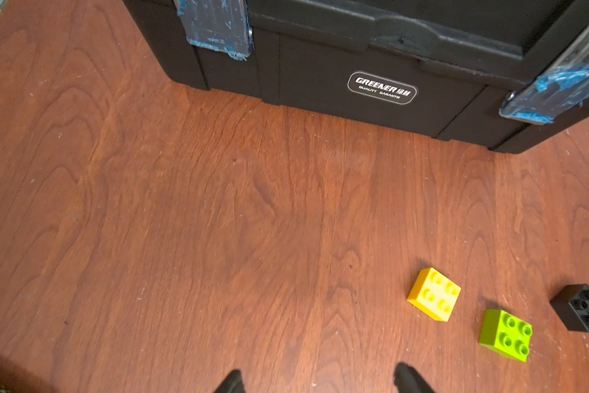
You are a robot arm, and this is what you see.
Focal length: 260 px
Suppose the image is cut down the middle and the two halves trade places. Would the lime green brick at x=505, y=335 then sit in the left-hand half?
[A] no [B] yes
[B] yes
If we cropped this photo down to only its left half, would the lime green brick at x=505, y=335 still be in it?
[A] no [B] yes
[A] no
